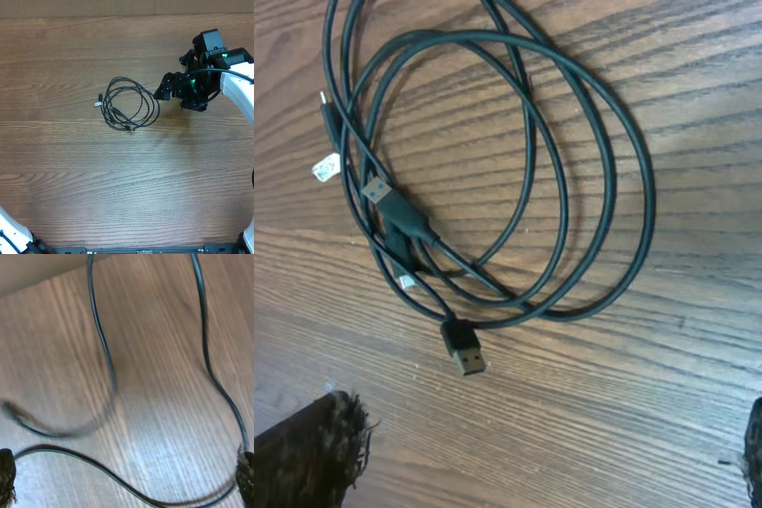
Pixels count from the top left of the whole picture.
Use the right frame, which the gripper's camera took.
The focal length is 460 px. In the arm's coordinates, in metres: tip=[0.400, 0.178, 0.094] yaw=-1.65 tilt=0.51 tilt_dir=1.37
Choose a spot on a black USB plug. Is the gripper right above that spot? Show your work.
Black USB plug: at (466, 350)
Where the gripper would land: (687, 259)
Gap right in the image ≈ -0.106 m
Gap up in the image ≈ -0.070 m
Image right, in the arm's axes = (cos(yaw), sin(yaw)) = (cos(-1.65), sin(-1.65)) = (-0.079, -0.997)
Image up, in the arm's axes = (-sin(yaw), cos(yaw)) = (0.997, -0.079)
Move = gap right * image right + gap up * image up = -0.106 * (-0.079, -0.997) + (-0.070) * (0.997, -0.079) = (-0.061, 0.111) m
Goal = tip + move = (0.400, 0.178) + (-0.061, 0.111) = (0.339, 0.289) m
Distance to move = sqrt((-0.061)^2 + 0.111^2) = 0.127 m
Lined up (within 0.02 m)? 0.127 >= 0.02, so no
